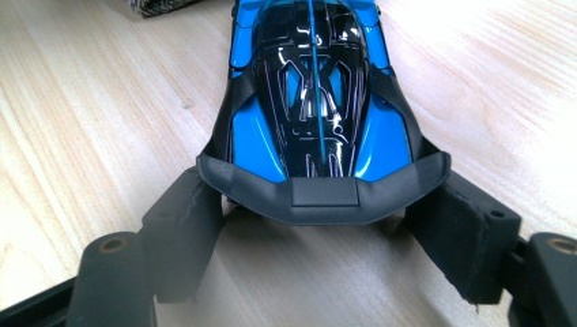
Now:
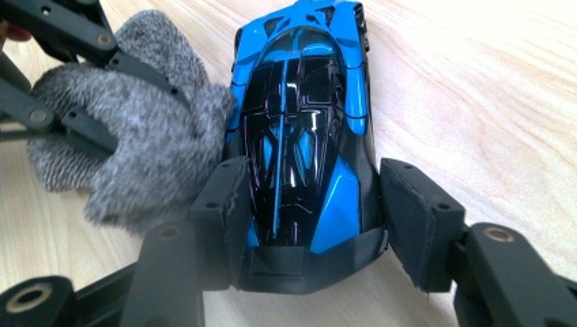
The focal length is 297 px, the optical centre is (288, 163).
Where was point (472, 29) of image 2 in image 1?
[468, 28]
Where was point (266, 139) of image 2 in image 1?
[290, 72]
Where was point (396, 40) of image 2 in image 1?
[401, 25]
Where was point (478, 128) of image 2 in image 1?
[482, 108]
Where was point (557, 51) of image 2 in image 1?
[538, 56]
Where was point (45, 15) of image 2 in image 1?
out of view
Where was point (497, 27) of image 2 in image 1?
[488, 31]
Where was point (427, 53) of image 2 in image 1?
[431, 41]
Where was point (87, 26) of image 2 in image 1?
out of view
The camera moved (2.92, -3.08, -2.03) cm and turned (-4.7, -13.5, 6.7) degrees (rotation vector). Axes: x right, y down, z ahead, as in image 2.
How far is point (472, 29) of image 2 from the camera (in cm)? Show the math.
Same point in image 1: (468, 28)
Lens distortion: small
Corrected for the turn = (468, 28) rotated by (4.7, 13.5, -6.7) degrees = (571, -65)
Disparity in x = 571 - 472 = 99 px
Pixels from centre = 571 - 288 = 283 px
Depth = (focal length × move right - pixels from centre × move ahead) / disparity = (297 × 2.92 - 283 × (-2.03)) / 99 = (867.24 - (-574.49)) / 99 = 1441.73 / 99 = 14.6 cm
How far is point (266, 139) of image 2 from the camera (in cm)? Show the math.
Same point in image 1: (290, 72)
Lens distortion: small
Corrected for the turn = (290, 72) rotated by (4.7, 13.5, -6.7) degrees = (350, 38)
Disparity in y = 38 - 139 = -101 px
Pixels from centre = 38 - 163 = -125 px
Depth = (focal length × move down - pixels from centre × move ahead) / disparity = (297 × (-3.08) - (-125) × (-2.03)) / (-101) = (-914.76 - 253.75) / (-101) = -1168.51 / (-101) = 11.6 cm
